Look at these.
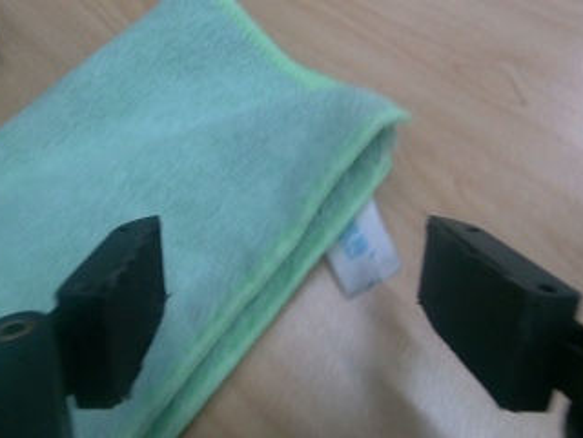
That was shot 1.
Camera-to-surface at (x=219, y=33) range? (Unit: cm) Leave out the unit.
15.6
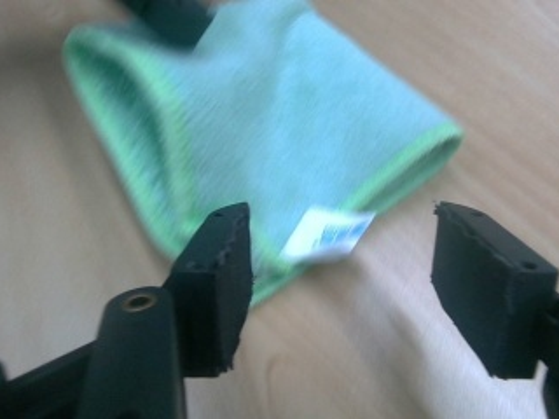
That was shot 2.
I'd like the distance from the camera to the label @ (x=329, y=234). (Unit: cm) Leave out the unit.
13.6
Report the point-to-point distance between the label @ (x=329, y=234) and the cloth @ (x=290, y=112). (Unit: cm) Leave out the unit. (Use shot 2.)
6.1
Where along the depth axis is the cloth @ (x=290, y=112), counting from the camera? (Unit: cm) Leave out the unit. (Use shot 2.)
16.6
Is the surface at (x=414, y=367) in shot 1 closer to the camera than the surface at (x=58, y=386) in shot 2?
Nope.
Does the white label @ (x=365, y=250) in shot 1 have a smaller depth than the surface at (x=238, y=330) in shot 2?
Nope.
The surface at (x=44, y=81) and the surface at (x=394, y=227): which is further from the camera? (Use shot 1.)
surface at (x=44, y=81)
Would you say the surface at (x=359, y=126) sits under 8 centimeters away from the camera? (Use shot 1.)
Nope.
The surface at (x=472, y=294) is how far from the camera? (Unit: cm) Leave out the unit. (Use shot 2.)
8.0
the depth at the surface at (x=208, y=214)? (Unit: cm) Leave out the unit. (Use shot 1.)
13.2
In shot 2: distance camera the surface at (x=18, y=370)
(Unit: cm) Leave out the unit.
15.4
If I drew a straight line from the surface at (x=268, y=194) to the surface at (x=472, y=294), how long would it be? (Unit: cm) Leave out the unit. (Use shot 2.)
9.0
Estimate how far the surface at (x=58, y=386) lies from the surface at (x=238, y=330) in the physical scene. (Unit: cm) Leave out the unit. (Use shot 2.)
3.4
